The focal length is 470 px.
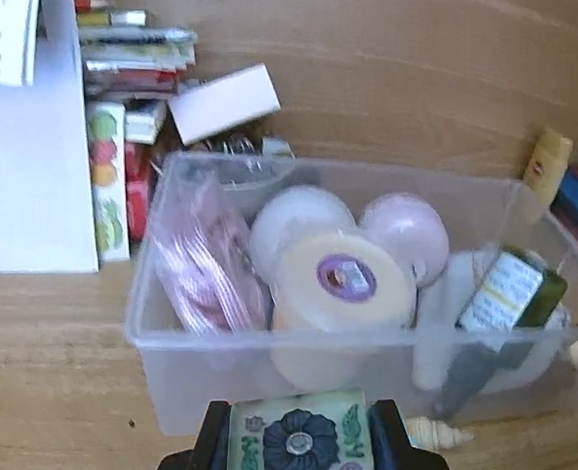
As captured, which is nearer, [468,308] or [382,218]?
[468,308]

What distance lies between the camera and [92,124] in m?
0.261

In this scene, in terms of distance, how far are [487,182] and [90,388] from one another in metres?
0.293

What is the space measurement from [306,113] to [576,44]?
0.292 m

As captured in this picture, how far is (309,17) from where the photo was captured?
35.0cm

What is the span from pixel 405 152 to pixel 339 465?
1.226ft

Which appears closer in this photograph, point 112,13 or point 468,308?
point 468,308

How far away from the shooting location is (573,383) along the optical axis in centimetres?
21.3

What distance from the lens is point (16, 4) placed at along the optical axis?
0.159 metres

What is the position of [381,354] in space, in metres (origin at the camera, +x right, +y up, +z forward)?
(0.036, -0.046, 0.175)

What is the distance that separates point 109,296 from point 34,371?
0.072 meters

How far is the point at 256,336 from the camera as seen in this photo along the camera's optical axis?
165mm

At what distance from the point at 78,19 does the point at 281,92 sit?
0.178m

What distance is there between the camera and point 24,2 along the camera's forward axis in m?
0.158

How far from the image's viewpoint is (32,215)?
0.266m

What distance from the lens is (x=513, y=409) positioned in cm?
22.3

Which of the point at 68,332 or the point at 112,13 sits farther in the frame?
the point at 112,13

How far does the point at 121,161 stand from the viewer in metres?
0.276

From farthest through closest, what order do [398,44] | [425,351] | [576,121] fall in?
[576,121] → [398,44] → [425,351]

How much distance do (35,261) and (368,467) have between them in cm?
27.1

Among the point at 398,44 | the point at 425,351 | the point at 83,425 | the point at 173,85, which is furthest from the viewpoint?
the point at 398,44

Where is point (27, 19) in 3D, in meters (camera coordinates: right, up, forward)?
(-0.112, 0.097, 0.163)

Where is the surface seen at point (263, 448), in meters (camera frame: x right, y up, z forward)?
(-0.006, -0.050, 0.101)
